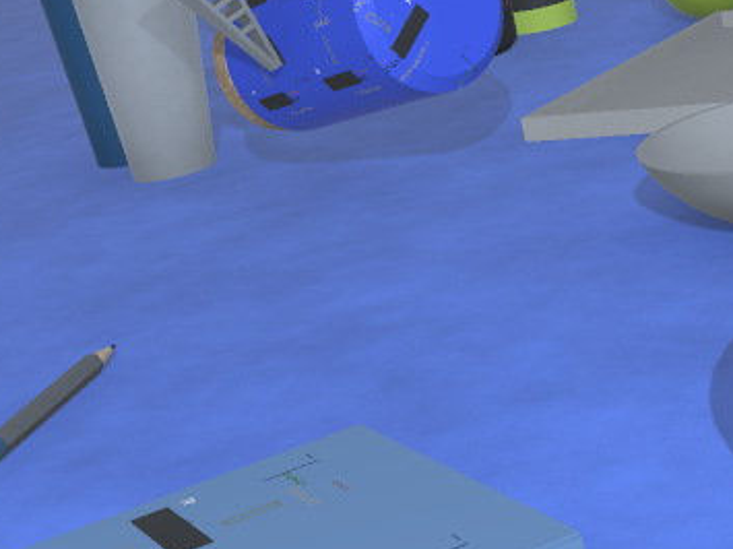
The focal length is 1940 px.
Prompt: Estimate the true distance between the cup located at (x=147, y=71) and pixel (x=459, y=58).
Response: 254 mm

Prompt: Estimate the true distance between pixel (x=265, y=203) and the jar located at (x=366, y=27).
Response: 155 mm

Prompt: Estimate the true distance between pixel (x=174, y=488) and pixel (x=23, y=508).
Response: 48 mm

Prompt: Estimate the true distance between pixel (x=628, y=62) and pixel (x=360, y=46).
Response: 252 mm

Prompt: depth of the cup located at (x=147, y=71) relative to the jar located at (x=366, y=27), how much more
Response: 220 mm

Prompt: Which has the lower depth value, pixel (x=265, y=203) or pixel (x=174, y=488)?
Response: pixel (x=174, y=488)

